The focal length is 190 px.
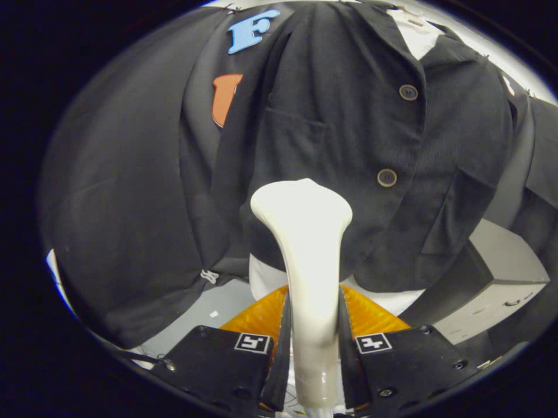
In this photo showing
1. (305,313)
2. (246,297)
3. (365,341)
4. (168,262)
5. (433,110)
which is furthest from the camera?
(246,297)

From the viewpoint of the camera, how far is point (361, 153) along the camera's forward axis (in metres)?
0.184

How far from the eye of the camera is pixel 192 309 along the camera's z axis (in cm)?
114.0

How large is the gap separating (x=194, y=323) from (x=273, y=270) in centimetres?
132.9

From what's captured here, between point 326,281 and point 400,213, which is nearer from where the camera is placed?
point 326,281

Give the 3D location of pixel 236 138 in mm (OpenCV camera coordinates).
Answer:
(-60, -107, 235)

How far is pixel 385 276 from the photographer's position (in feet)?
0.750

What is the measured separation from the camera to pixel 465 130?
126 mm

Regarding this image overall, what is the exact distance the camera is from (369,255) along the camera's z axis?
22.1 cm

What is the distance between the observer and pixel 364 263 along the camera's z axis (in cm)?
22.9

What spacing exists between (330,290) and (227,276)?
56.96 inches

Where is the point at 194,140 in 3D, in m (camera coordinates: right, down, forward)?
(-0.389, -0.341, 0.736)

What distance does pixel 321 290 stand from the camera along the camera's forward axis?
111 mm

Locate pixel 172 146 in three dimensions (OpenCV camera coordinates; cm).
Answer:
(-49.8, -32.4, 72.4)

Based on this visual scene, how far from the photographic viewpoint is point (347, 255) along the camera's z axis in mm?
226

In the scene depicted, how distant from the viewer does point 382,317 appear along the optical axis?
0.078 metres

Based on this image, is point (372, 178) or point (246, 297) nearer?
point (372, 178)

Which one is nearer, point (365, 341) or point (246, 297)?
point (365, 341)

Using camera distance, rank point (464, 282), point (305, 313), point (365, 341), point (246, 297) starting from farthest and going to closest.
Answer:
point (246, 297) > point (464, 282) > point (305, 313) > point (365, 341)

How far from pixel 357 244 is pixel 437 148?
0.171 m

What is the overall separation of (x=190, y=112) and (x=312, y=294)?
0.880m

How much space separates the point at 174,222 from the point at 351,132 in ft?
3.297

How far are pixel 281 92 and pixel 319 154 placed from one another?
0.099 metres
